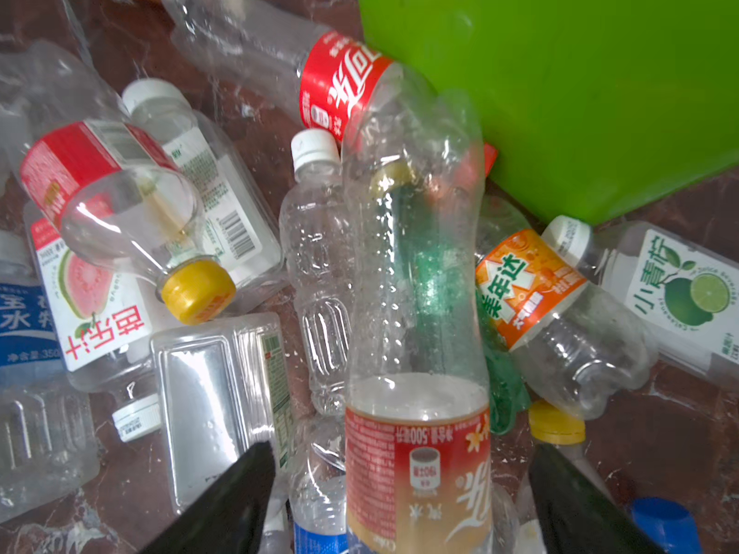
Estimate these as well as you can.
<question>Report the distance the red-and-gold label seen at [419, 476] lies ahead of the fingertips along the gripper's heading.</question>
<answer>0.5 cm from the fingertips.</answer>
